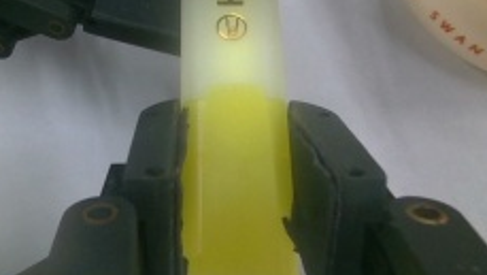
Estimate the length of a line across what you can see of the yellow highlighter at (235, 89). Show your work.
Real span ≈ 1.9 cm
Edge pixels: (181, 89), (283, 89)
Span in pixels = 283 - 181 = 102 px
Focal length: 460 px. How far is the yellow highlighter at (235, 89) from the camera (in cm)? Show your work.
Depth = focal length * real span / span in pixels = 460 * 1.9 / 102 = 8.6 cm
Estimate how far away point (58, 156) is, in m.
0.166
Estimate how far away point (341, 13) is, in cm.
16.0
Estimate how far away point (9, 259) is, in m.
0.159
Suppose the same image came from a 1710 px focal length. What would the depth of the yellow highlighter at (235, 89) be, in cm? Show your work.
Depth = focal length * real span / span in pixels = 1710 * 1.9 / 102 = 31.9 cm
